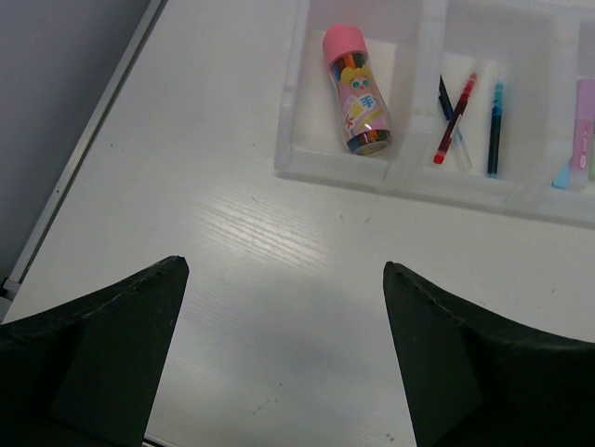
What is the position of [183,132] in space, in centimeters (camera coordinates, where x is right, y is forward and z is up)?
(-11.7, 37.4, 9.7)

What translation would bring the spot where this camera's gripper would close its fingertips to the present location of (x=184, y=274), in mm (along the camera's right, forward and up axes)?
(-42, 4, -3)

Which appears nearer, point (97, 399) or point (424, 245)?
point (97, 399)

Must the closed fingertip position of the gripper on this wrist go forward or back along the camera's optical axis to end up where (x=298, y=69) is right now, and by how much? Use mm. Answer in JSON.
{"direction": "forward", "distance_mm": 157}

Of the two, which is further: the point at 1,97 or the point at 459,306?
the point at 1,97

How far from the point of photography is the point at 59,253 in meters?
0.355

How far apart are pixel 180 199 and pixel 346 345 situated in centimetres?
21.9

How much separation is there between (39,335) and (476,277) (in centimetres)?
38.2

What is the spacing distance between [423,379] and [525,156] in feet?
1.030

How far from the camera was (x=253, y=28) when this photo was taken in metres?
0.391

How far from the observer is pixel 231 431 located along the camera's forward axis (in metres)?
0.345

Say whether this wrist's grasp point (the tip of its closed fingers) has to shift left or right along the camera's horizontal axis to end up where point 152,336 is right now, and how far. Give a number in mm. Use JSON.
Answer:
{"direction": "left", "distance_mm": 41}

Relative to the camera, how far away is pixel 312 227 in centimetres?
36.9

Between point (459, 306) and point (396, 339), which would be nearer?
point (459, 306)

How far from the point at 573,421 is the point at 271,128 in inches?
14.08

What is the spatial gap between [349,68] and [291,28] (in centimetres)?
9.9

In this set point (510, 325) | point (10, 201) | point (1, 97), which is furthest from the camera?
point (10, 201)

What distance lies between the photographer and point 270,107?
1.252ft

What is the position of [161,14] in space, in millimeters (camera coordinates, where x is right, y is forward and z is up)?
(-147, 389, 228)

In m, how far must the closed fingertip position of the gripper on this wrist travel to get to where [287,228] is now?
0.219

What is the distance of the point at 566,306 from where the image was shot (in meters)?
0.371

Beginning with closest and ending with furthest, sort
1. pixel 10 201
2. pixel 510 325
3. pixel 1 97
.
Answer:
pixel 510 325
pixel 1 97
pixel 10 201

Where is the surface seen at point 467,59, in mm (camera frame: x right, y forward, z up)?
(186, 396, 184)

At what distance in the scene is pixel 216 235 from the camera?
14.33 inches

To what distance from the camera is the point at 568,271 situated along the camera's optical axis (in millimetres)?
376

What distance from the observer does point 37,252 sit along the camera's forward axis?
14.01 inches

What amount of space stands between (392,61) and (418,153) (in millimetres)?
134
